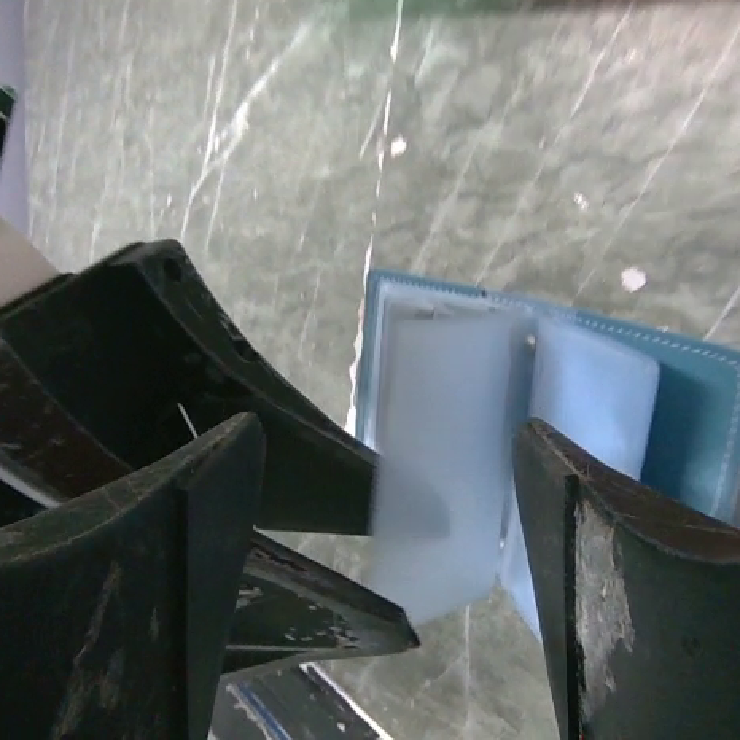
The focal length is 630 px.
In 3D, how far are the fingertips from the blue card holder seen at (662, 405)?
A) 5.0 centimeters
B) 8.3 centimeters
B)
